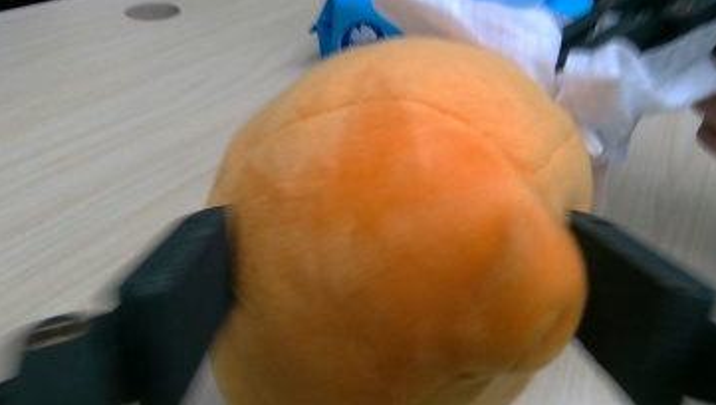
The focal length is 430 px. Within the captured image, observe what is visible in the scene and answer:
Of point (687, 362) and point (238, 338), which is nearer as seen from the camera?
point (687, 362)

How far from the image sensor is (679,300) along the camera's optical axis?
0.062m

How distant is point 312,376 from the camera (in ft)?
0.258

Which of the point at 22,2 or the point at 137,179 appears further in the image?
the point at 22,2

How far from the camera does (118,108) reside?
0.923ft

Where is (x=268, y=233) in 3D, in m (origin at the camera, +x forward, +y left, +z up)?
(0.080, 0.017, -0.006)

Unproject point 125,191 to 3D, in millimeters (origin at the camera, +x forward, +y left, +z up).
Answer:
(223, 122, 6)

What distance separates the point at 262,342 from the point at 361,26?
269 mm

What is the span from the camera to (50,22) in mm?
373

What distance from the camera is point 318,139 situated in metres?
0.081

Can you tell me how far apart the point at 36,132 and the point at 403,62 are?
0.867 ft

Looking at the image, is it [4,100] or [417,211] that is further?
[4,100]

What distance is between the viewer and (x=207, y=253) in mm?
72

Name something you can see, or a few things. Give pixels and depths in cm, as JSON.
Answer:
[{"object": "plush", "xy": [397, 233], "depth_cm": 7.1}]

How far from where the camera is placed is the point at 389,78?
84mm

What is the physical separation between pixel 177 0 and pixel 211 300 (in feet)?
1.487

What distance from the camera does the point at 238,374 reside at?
0.089 meters
